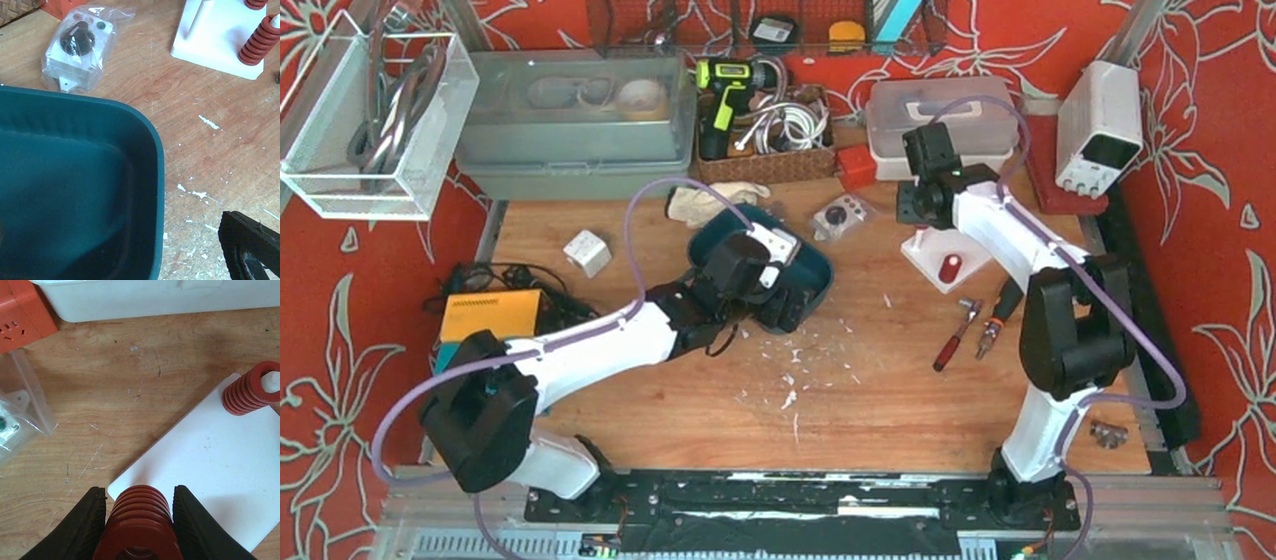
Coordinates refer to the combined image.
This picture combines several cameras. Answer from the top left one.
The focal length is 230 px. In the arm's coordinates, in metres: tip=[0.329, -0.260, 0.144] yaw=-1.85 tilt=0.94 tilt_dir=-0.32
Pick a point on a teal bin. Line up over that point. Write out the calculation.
Teal bin: pixel (34, 175)
Going straight down, the gripper lands at: (102, 244)
Error right in the image ≈ -0.070 m
Error up in the image ≈ 0.063 m
Image right, in the arm's axes = (cos(yaw), sin(yaw)) = (cos(-1.85), sin(-1.85)) = (-0.276, -0.961)
Image up, in the arm's axes = (-sin(yaw), cos(yaw)) = (0.961, -0.276)
Move = error right × image right + error up × image up = -0.070 × (-0.276, -0.961) + 0.063 × (0.961, -0.276) = (0.080, 0.050) m
Target = tip + move = (0.329, -0.260) + (0.080, 0.050) = (0.409, -0.210) m
Length of the move = √(0.080² + 0.050²) = 0.094 m
Lined up before moving (within 0.02 m)? 0.094 ≥ 0.02, so no
